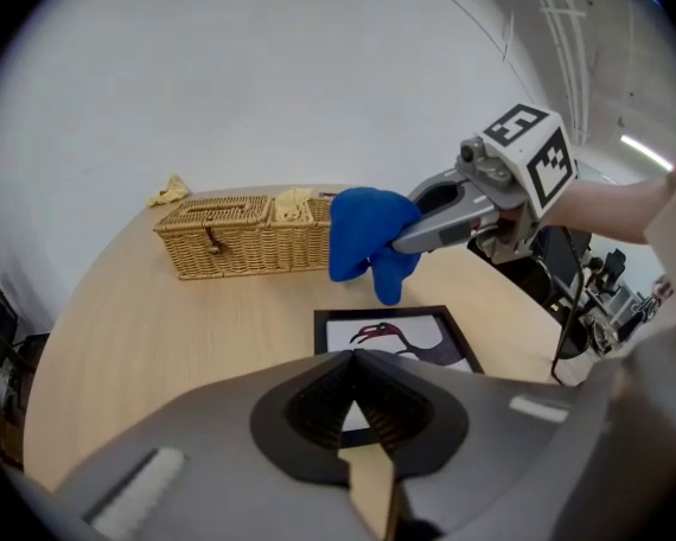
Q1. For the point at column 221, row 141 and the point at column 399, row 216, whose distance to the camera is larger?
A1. The point at column 221, row 141

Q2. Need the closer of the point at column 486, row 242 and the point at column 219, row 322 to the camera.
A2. The point at column 486, row 242

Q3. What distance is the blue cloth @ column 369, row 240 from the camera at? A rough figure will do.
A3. 16 cm

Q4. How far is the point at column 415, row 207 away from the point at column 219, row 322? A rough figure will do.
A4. 27 cm

